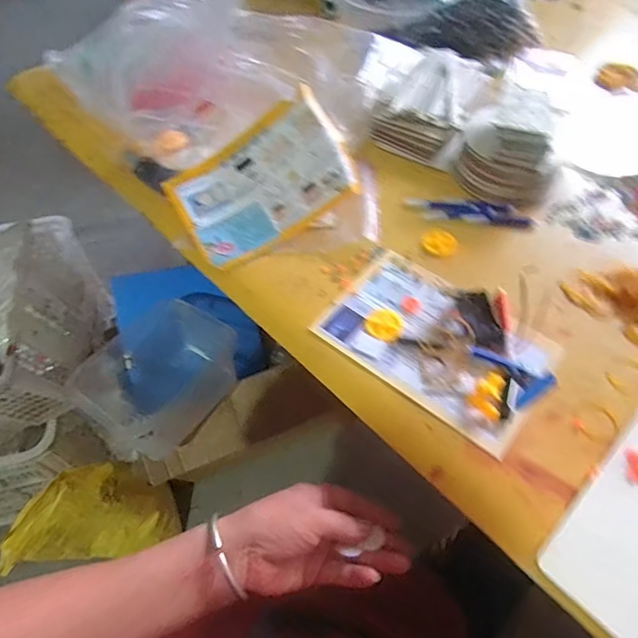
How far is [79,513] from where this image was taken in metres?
0.86

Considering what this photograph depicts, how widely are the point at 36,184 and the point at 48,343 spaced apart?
888 mm

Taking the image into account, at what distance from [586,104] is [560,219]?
0.25 m

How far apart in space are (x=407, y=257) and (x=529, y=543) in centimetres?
29.8

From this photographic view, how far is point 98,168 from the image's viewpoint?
2.171 ft

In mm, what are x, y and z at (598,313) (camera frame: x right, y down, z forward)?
(284, -6, 486)

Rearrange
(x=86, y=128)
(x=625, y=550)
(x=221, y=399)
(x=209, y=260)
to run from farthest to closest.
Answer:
(x=221, y=399), (x=86, y=128), (x=209, y=260), (x=625, y=550)

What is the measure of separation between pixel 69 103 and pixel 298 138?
368 mm

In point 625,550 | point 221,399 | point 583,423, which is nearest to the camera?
point 625,550

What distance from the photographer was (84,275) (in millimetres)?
1250

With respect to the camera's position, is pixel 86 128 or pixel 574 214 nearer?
pixel 574 214

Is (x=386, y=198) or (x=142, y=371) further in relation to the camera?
(x=142, y=371)

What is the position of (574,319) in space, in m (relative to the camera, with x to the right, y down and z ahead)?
(0.258, 0.000, 0.482)

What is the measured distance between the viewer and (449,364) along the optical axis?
44.5 cm

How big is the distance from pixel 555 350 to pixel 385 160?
31.9 cm

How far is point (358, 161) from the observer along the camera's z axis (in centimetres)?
60.8

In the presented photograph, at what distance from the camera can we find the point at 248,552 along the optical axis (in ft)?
1.24

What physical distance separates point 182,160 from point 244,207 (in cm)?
12.9

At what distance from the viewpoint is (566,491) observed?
38.5cm

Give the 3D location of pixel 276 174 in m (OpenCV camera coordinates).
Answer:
(-0.049, -0.167, 0.553)

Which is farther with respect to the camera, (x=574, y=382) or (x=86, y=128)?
(x=86, y=128)

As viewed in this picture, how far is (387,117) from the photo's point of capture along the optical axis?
617 millimetres

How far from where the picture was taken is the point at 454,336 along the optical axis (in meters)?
0.46
